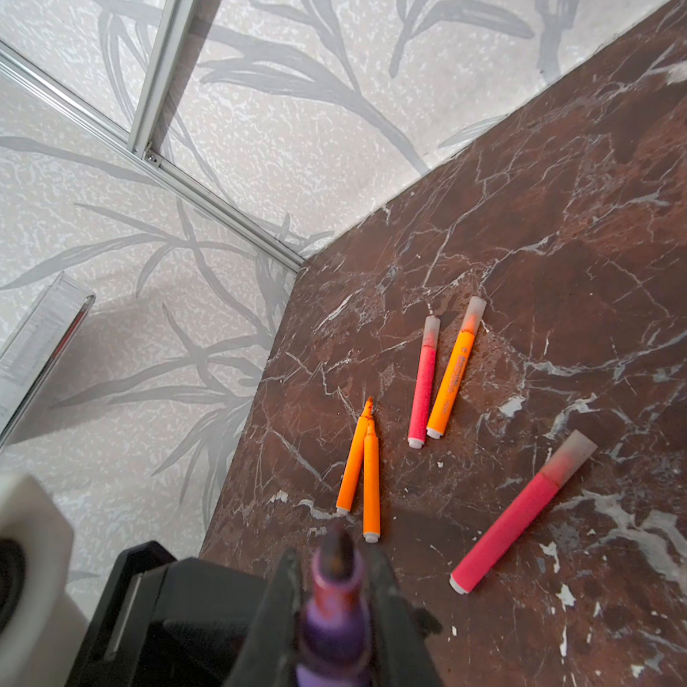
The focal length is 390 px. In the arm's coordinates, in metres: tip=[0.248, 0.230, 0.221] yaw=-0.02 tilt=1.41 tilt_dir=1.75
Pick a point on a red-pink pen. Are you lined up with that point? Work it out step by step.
Red-pink pen: pixel (579, 448)
Going straight down, the gripper lands at: (324, 567)
Error right in the image ≈ 0.015 m
Error up in the image ≈ 0.107 m
Image right, in the arm's axes = (cos(yaw), sin(yaw)) = (cos(-0.02), sin(-0.02)) = (1.000, -0.020)
Image up, in the arm's axes = (-sin(yaw), cos(yaw)) = (0.020, 1.000)
Move = error right × image right + error up × image up = 0.015 × (1.000, -0.020) + 0.107 × (0.020, 1.000) = (0.017, 0.107) m
Target = tip + move = (0.248, 0.230) + (0.017, 0.107) = (0.265, 0.337) m
Length of the move = √(0.017² + 0.107²) = 0.108 m
Lined up (within 0.02 m)? 0.108 ≥ 0.02, so no
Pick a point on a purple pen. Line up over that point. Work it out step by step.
Purple pen: pixel (333, 630)
Going straight down, the gripper lands at: (324, 567)
Error right in the image ≈ 0.017 m
Error up in the image ≈ -0.018 m
Image right, in the arm's axes = (cos(yaw), sin(yaw)) = (cos(-0.02), sin(-0.02)) = (1.000, -0.020)
Image up, in the arm's axes = (-sin(yaw), cos(yaw)) = (0.020, 1.000)
Move = error right × image right + error up × image up = 0.017 × (1.000, -0.020) + (-0.018) × (0.020, 1.000) = (0.017, -0.018) m
Target = tip + move = (0.248, 0.230) + (0.017, -0.018) = (0.265, 0.212) m
Length of the move = √(0.017² + (-0.018)²) = 0.025 m
Lined up already (within 0.02 m)? 0.025 ≥ 0.02, so no
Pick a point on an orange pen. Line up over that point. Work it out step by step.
Orange pen: pixel (352, 469)
Going straight down, the gripper lands at: (324, 567)
Error right in the image ≈ -0.194 m (measured parallel to the ground, though from here the point appears right of the landing spot)
Error up in the image ≈ 0.192 m
Image right, in the arm's axes = (cos(yaw), sin(yaw)) = (cos(-0.02), sin(-0.02)) = (1.000, -0.020)
Image up, in the arm's axes = (-sin(yaw), cos(yaw)) = (0.020, 1.000)
Move = error right × image right + error up × image up = -0.194 × (1.000, -0.020) + 0.192 × (0.020, 1.000) = (-0.190, 0.196) m
Target = tip + move = (0.248, 0.230) + (-0.190, 0.196) = (0.058, 0.426) m
Length of the move = √((-0.190)² + 0.196²) = 0.273 m
Lined up already (within 0.02 m)? 0.273 ≥ 0.02, so no
